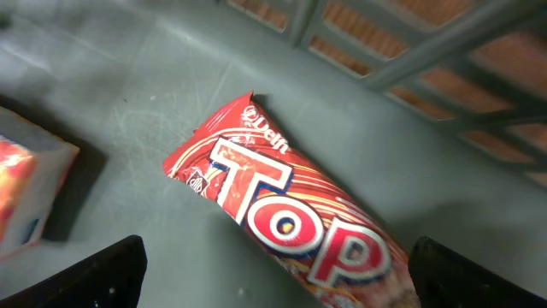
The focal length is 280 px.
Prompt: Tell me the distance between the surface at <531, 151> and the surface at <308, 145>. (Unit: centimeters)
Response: 8.4 cm

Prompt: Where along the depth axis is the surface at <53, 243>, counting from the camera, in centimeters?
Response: 13.3 cm

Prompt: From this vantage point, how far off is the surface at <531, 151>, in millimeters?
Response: 100 mm

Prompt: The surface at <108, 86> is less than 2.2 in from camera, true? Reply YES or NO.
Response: NO

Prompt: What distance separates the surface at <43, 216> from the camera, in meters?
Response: 0.121 m

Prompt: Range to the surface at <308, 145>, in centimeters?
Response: 13.1 cm

